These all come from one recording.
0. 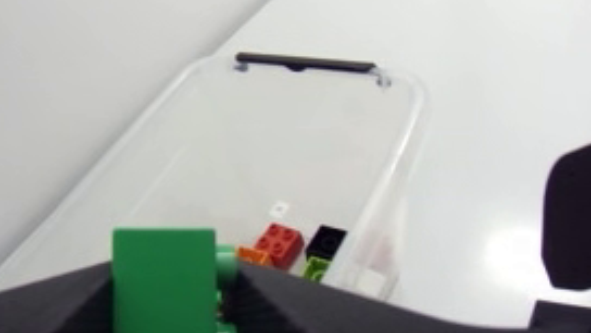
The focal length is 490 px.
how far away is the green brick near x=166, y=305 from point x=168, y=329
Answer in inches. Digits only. 0.2
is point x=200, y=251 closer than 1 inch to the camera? no
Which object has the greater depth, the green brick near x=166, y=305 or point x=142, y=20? point x=142, y=20
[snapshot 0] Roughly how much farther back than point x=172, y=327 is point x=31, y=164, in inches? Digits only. 15.3
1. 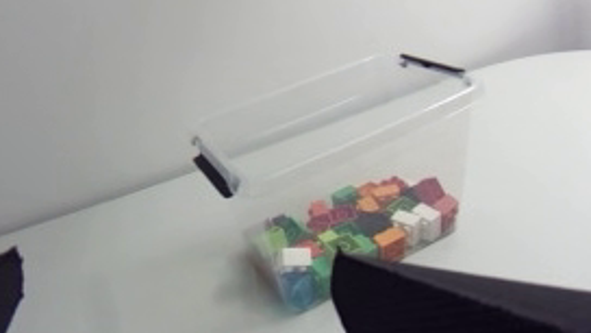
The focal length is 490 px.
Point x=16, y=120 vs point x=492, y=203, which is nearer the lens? point x=492, y=203
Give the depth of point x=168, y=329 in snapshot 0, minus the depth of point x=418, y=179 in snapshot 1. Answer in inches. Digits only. -15.5
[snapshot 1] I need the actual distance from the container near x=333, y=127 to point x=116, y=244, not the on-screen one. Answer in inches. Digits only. 13.6
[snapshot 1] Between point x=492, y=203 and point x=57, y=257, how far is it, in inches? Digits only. 23.9
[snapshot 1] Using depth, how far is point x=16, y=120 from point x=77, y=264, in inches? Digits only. 10.5
